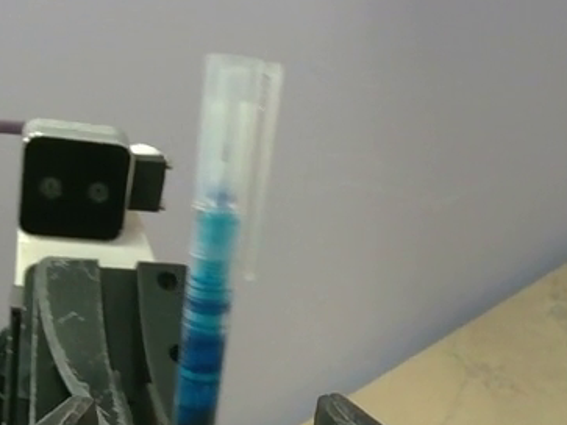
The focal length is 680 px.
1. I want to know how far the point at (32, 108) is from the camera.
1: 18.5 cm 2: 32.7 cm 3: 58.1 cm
3
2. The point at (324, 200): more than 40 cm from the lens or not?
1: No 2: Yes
2
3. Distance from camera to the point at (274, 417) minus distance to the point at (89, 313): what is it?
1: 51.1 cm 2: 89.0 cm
1
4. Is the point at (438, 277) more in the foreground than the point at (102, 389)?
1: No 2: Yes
1
